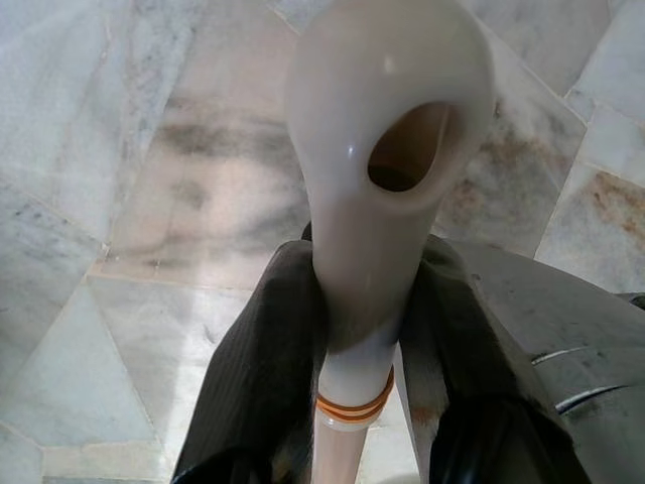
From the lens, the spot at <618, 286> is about 0.733 metres away.
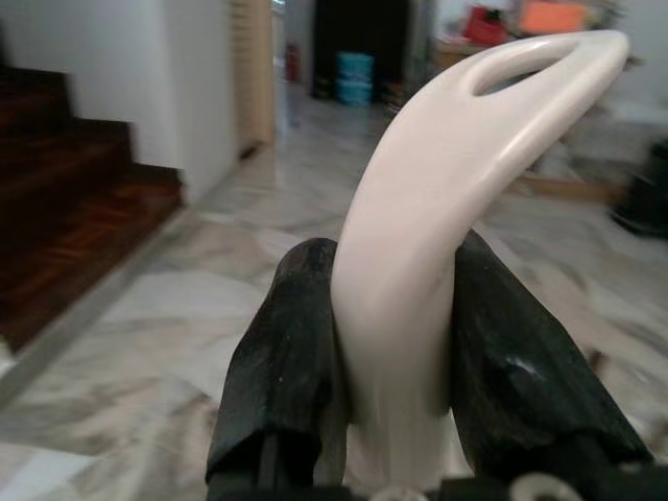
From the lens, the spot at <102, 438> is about 0.900 metres away.
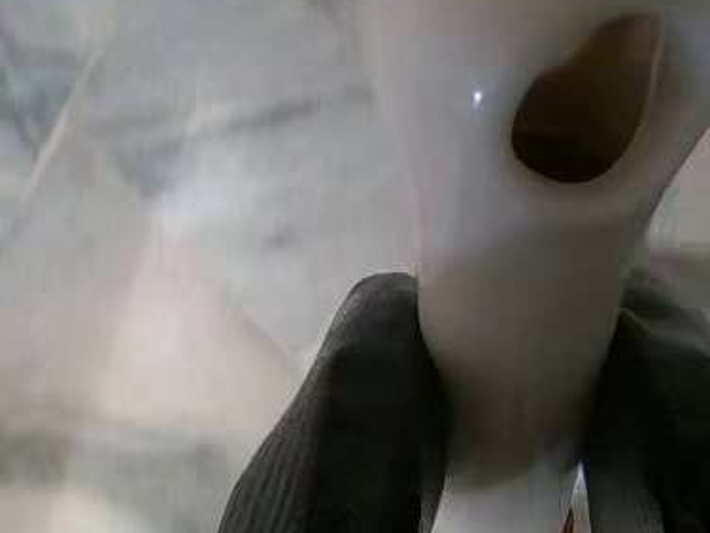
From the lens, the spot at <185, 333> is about 0.631 metres away.
